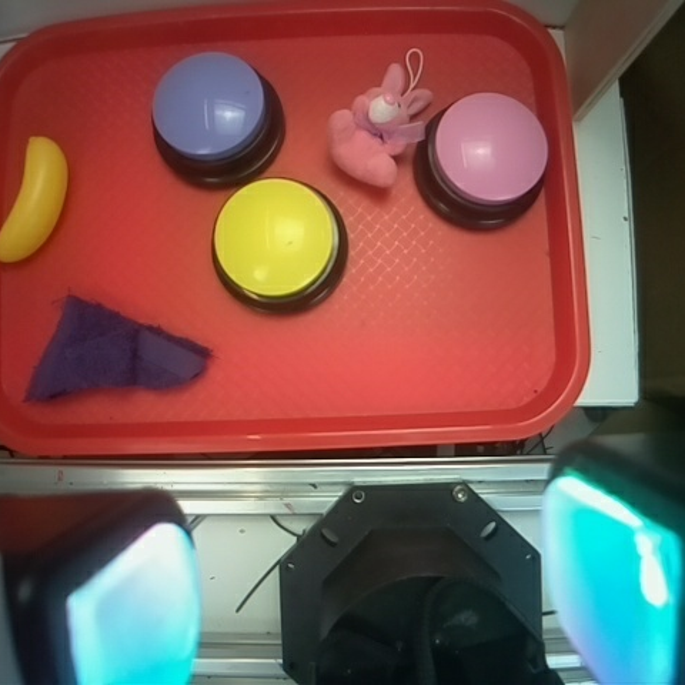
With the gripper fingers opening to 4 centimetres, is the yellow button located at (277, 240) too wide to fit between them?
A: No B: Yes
B

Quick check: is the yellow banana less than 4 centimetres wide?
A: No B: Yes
B

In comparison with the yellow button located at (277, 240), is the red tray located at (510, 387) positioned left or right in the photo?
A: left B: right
B

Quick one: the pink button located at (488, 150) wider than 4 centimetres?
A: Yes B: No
A

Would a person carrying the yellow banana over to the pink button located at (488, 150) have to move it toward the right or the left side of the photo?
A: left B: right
B

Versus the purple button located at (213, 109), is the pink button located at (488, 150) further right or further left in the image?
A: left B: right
B

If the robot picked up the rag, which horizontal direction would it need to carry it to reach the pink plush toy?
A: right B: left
A

